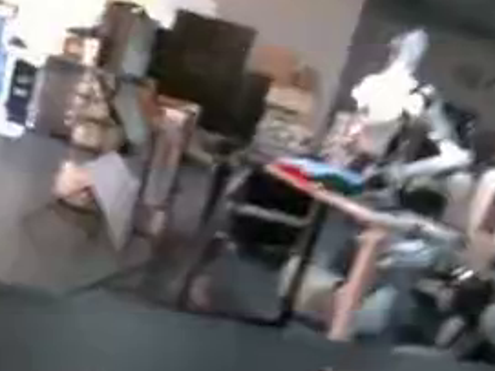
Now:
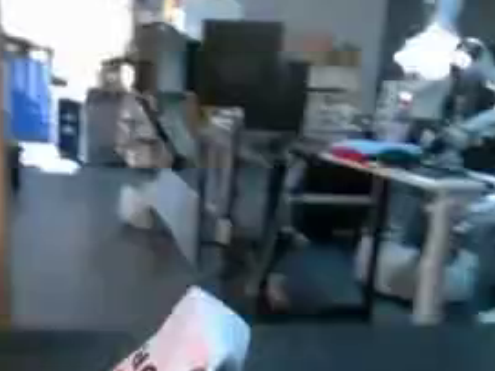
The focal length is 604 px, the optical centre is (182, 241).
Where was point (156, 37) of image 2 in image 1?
[127, 18]
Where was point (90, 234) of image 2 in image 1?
[21, 202]
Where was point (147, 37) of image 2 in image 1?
[118, 15]
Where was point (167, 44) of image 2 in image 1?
[136, 28]
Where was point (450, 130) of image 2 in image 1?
[390, 170]
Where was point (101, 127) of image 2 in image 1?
[54, 96]
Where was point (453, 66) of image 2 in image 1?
[404, 110]
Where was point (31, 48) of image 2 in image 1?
out of view
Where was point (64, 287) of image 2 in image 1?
out of view
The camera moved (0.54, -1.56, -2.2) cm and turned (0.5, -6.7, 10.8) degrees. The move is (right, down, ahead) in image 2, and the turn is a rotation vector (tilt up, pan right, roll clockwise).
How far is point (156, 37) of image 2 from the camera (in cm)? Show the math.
Same point in image 1: (127, 18)
Lens distortion: small
Without the rotation = (127, 18) rotated by (-0.5, 6.7, -10.8) degrees = (158, 33)
Shift in y = 33 − 37 = -4 px, too small to triangulate
Depth by eye ≈ 311.2 cm
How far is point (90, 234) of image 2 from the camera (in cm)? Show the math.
Same point in image 1: (21, 202)
Lens distortion: small
Without the rotation = (21, 202) rotated by (-0.5, 6.7, -10.8) degrees = (91, 232)
Shift in y = 232 − 234 = -2 px, too small to triangulate
Depth by eye ≈ 396.3 cm
